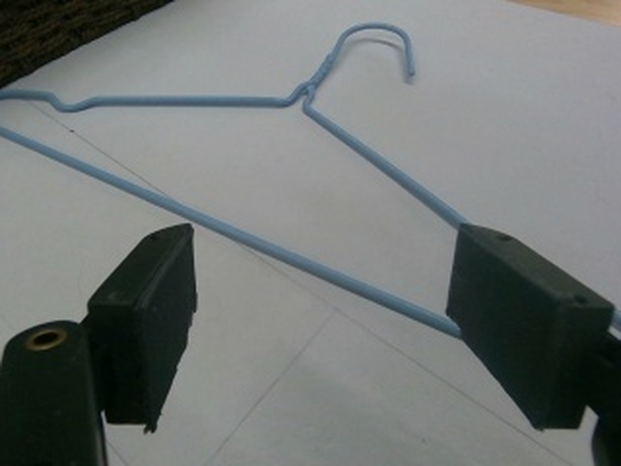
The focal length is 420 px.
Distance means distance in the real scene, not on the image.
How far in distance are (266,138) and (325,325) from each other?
121mm

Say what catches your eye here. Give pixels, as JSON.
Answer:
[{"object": "hanger", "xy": [195, 98]}]

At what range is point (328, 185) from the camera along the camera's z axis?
0.721 feet

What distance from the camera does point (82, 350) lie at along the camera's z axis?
6.0 cm

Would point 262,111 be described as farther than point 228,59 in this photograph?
No

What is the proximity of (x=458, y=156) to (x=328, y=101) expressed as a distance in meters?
0.09

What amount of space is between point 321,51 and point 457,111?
10.8cm

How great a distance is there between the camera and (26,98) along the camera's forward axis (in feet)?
0.90

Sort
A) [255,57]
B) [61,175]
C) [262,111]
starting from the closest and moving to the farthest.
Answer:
[61,175], [262,111], [255,57]

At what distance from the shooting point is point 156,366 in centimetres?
7.2

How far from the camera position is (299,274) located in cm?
18.7

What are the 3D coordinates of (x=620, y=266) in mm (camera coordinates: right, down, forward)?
(131, 14, 187)

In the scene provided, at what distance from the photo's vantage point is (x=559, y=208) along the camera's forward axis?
20.7 cm

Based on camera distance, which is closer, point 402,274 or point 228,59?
point 402,274

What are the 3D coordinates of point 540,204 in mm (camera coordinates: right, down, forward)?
(110, -14, 209)

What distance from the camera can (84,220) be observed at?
20.8 cm

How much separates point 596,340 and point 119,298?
3.06 inches

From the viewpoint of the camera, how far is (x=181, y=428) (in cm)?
14.8
